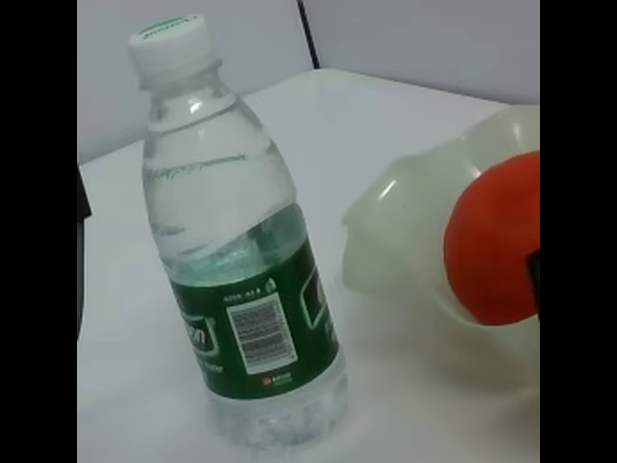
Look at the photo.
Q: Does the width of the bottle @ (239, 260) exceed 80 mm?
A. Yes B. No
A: B
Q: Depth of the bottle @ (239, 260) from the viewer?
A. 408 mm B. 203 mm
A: A
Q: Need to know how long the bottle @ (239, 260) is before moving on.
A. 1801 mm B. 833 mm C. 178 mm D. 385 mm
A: C
